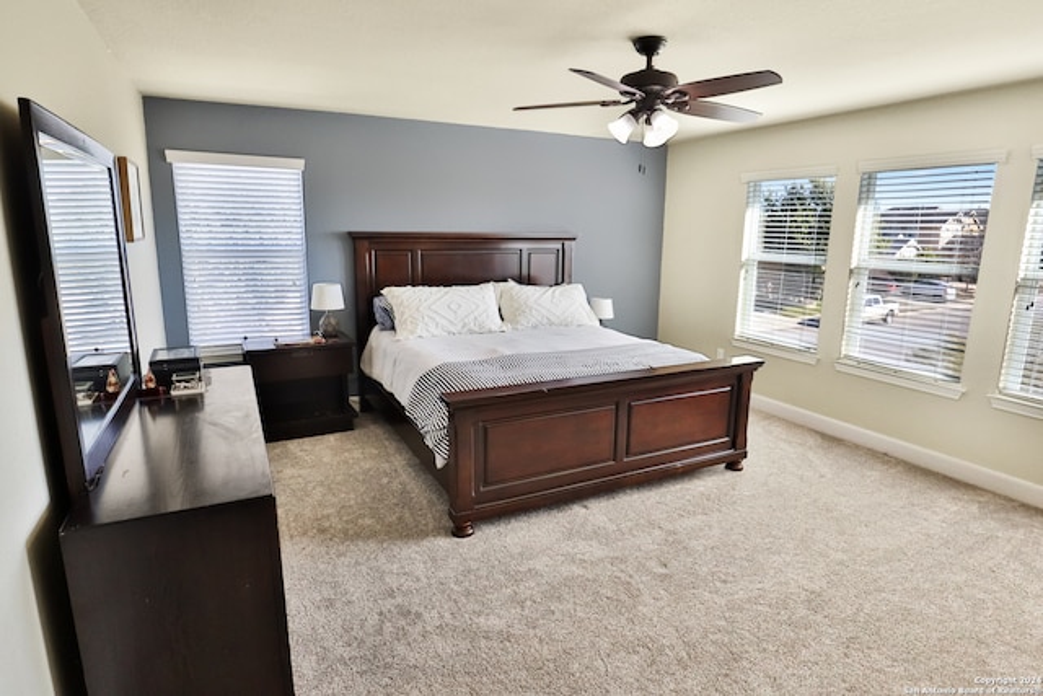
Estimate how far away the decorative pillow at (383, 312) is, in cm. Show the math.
Opposite edges: (380, 294), (389, 330)
Physical span ≈ 28.6 cm
Span in the image = sqrt((389 - 380)^2 + (330 - 294)^2) = 37 px
Focal length ≈ 580 px
Distance = focal length * physical span / span in the image = 580 * 28.6 / 37 = 448.3 cm
